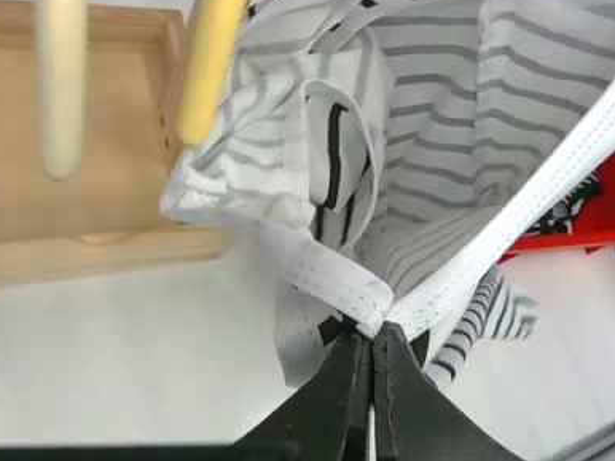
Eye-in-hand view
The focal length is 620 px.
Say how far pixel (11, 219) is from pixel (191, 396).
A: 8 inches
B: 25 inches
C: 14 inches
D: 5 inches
A
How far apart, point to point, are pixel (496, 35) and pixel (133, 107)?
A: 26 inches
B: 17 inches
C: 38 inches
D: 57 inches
B
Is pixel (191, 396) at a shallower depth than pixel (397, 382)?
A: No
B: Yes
A
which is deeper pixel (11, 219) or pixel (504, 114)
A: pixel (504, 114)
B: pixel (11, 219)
B
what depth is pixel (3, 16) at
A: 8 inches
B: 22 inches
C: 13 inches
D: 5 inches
B
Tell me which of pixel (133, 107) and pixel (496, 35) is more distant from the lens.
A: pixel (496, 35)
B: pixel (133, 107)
B
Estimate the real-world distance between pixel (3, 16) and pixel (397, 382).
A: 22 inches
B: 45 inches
A
